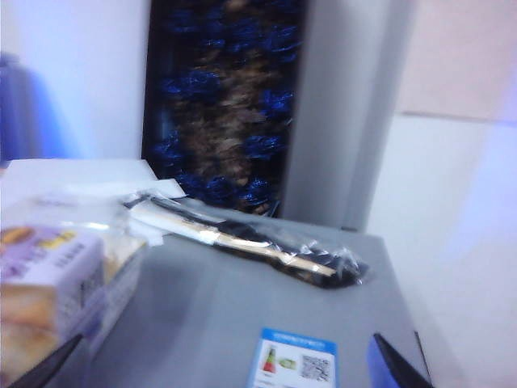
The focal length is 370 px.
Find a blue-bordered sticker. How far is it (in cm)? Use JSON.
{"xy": [295, 360], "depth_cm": 20.7}
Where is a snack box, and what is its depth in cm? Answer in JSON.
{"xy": [56, 282], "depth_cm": 14.6}
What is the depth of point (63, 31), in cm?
63.0
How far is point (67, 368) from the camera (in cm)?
8.1
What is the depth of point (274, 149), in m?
0.513
